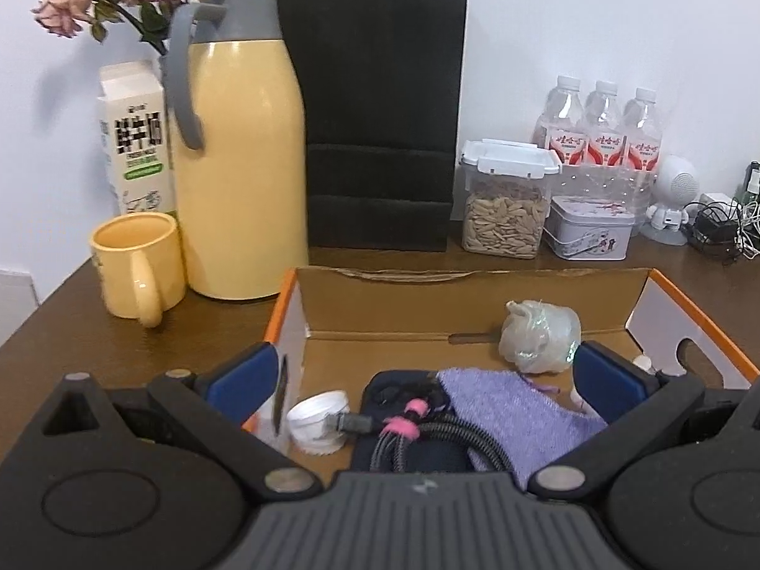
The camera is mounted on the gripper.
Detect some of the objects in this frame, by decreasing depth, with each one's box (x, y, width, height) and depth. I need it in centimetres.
- clear water bottle: [582, 81, 45, 85]; 62.0 cm
- clear water bottle: [623, 88, 40, 83]; 61.9 cm
- clear water bottle: [532, 76, 55, 89]; 61.1 cm
- clear plastic food container: [461, 139, 100, 120]; 53.5 cm
- white milk carton: [99, 61, 76, 153]; 43.4 cm
- open cardboard box: [251, 267, 508, 215]; 38.4 cm
- yellow mug: [90, 212, 96, 116]; 34.9 cm
- white plastic bag: [499, 300, 82, 74]; 33.3 cm
- purple cloth: [438, 369, 169, 119]; 29.1 cm
- coiled black cable: [370, 415, 143, 58]; 23.3 cm

